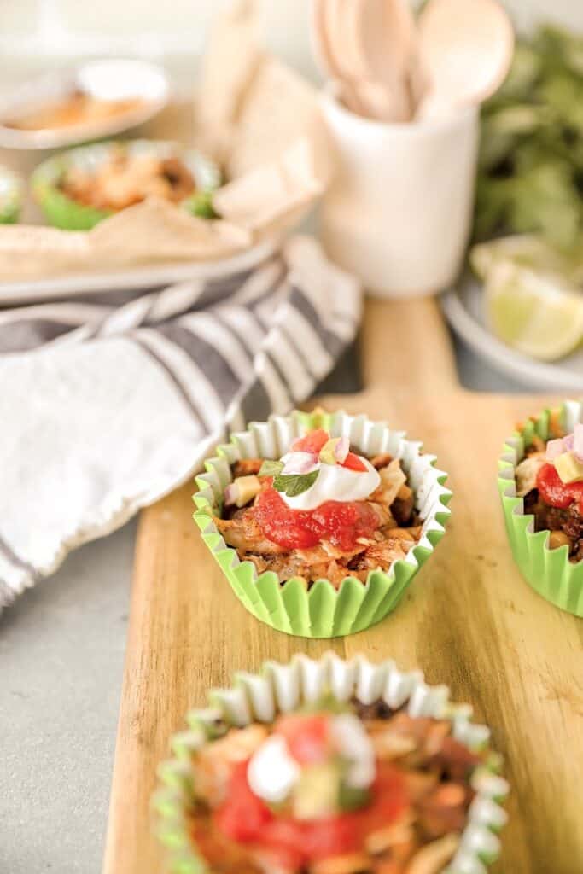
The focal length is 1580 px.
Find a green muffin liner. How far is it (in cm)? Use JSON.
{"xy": [323, 592], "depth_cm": 39.3}
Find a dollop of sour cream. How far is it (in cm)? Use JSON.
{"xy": [288, 771], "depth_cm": 33.3}
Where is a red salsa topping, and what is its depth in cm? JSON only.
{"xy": [308, 833], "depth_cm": 33.1}
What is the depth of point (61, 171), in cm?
53.9
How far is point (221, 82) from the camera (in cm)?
54.9
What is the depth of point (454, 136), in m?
0.507
